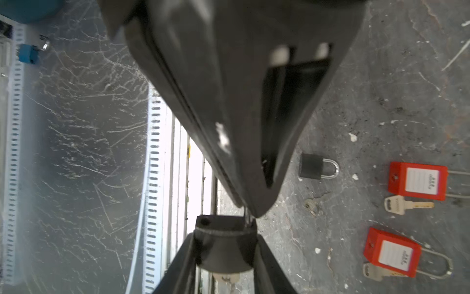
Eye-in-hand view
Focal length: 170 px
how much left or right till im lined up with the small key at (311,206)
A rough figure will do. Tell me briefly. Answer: I'd say 5 inches right.
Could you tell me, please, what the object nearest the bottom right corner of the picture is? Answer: A red padlock with a white label
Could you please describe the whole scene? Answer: A dark gripper reaches in from the top of the photo, over a scuffed grey surface, with another dark piece at the bottom edge. On the right are two red padlocks with white labels, keys beside them, and a small black padlock. On the left are a scratched translucent panel and pale strips with ruler-like markings.
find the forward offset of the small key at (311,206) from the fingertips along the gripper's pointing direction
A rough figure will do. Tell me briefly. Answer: About 5 inches along the axis.
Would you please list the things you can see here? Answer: There are two red padlocks, a small black padlock, keys, pale strips with ruler-like markings, a scratched translucent panel, a small blue item and parts of a dark gripper.
